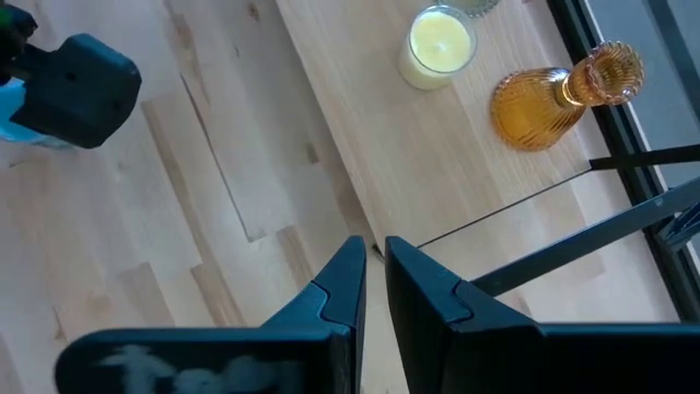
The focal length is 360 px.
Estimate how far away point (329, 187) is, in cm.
32.9
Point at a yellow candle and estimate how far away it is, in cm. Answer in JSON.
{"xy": [441, 39], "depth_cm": 25.9}
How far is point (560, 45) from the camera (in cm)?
35.2
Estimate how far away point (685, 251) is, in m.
0.34
